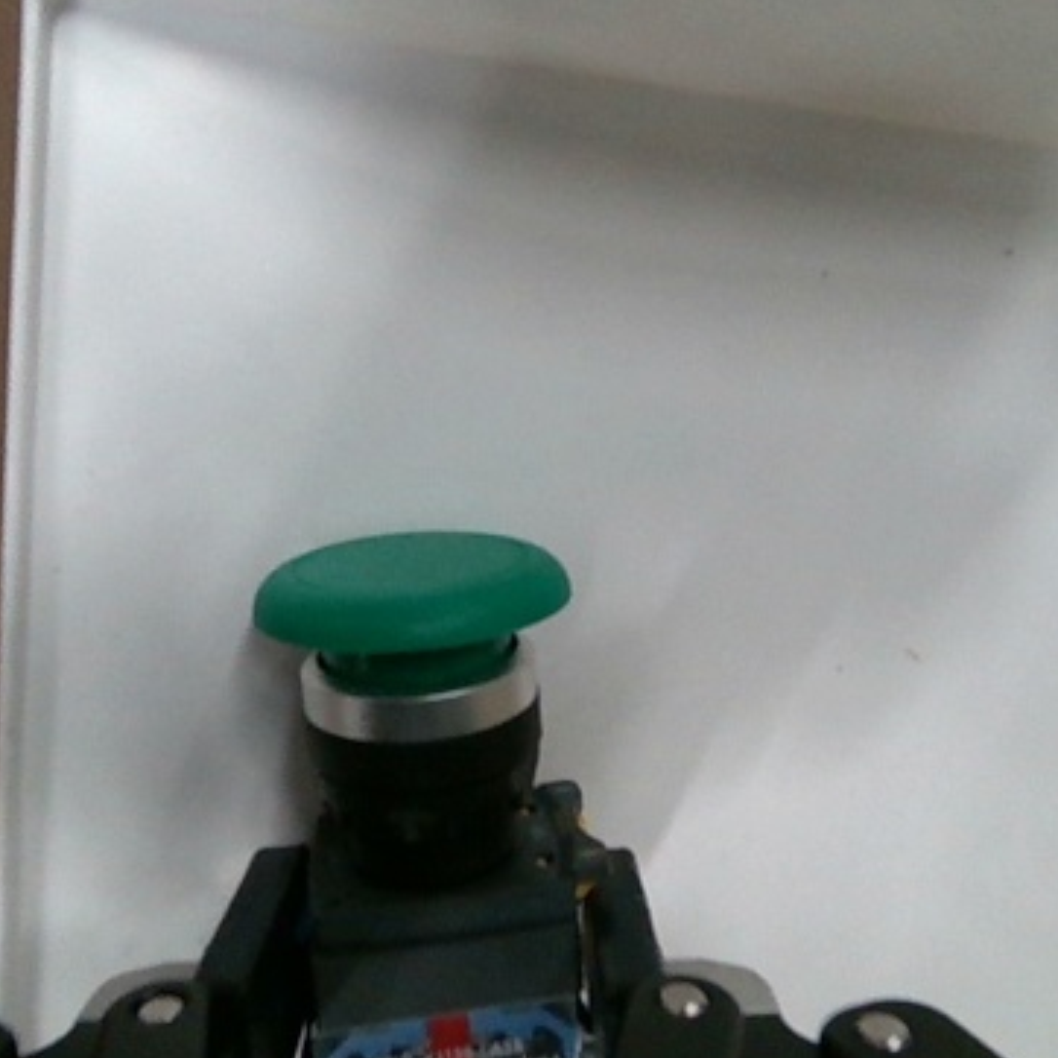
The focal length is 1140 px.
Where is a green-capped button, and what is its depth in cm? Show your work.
Location: (410, 612)
Edge pixels: (255, 613), (553, 613)
Apparent size = 553 − 255 = 298 px
True size ≈ 3.6 cm
Depth = focal length × true size / apparent size = 1140 × 3.6 / 298 = 13.8 cm
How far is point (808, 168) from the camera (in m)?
0.164
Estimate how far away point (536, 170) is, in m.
0.154
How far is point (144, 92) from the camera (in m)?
0.137
